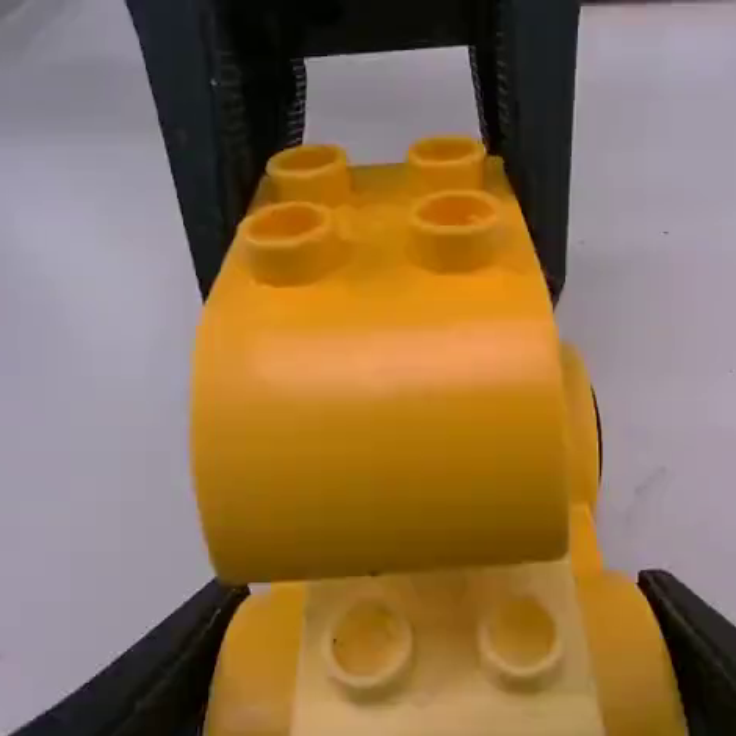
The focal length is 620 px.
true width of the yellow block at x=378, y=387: 31 mm
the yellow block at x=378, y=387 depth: 52 mm
